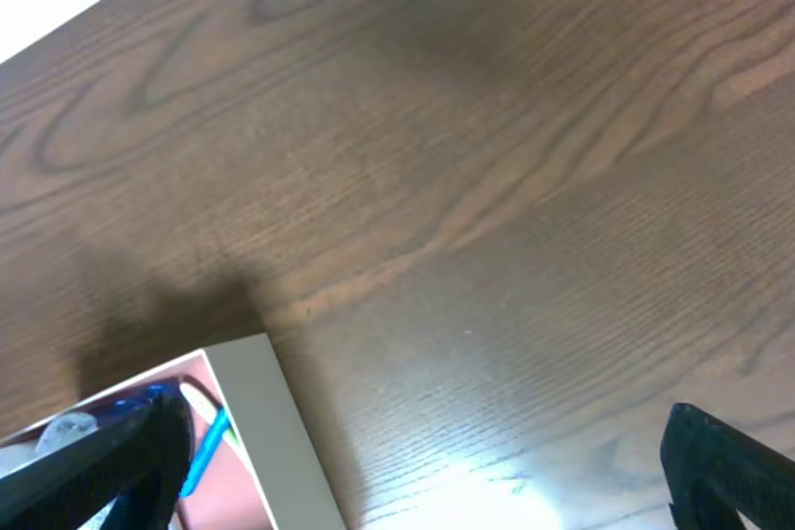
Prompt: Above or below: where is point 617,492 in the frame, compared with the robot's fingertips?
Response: below

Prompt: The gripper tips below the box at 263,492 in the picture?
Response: no

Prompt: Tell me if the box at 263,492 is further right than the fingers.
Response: no

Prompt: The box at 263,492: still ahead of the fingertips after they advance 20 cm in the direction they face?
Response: no

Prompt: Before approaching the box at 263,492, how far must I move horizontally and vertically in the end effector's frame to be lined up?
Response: 10.4 cm to the left; 18.8 cm down

